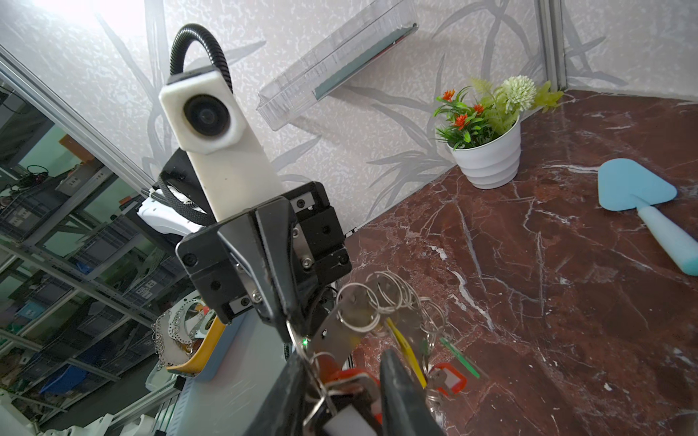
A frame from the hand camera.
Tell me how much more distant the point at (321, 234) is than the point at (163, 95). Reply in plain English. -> About 6.5 centimeters further away.
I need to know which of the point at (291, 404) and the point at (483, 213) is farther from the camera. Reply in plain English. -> The point at (483, 213) is more distant.
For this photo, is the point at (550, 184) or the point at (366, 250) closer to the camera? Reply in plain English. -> The point at (550, 184) is in front.
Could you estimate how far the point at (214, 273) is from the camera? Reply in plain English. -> Maybe 15.9 centimeters.
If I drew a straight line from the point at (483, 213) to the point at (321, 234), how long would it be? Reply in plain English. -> Best guess: 44.1 centimeters.
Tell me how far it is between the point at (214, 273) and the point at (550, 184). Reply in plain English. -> They're about 56.6 centimeters apart.
